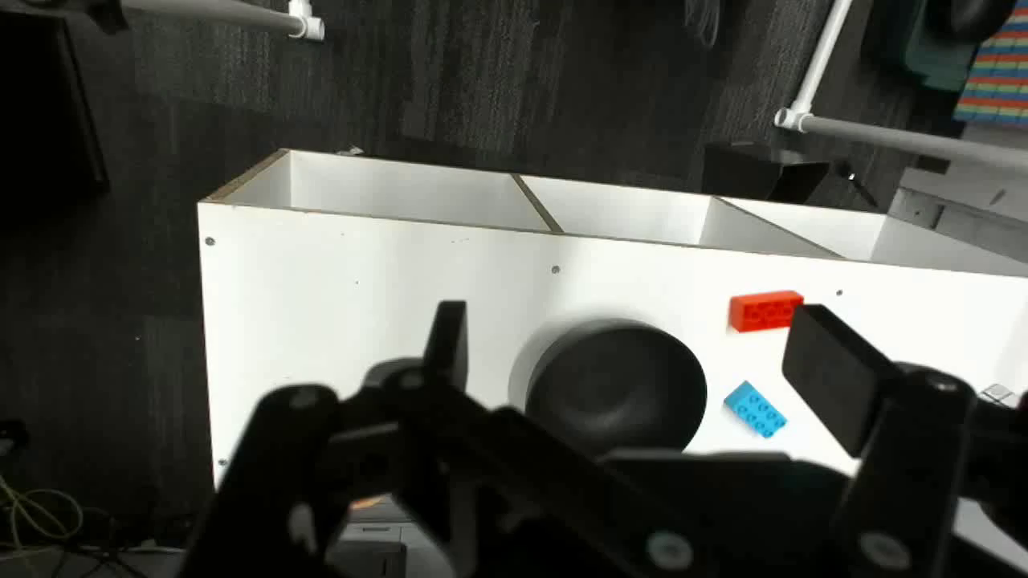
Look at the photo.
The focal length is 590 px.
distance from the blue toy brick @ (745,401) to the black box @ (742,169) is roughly 77.8 centimetres
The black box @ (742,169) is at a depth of 125.4 centimetres.
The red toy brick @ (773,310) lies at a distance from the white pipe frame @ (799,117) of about 97.0 centimetres.
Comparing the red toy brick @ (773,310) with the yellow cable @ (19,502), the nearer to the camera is the red toy brick.
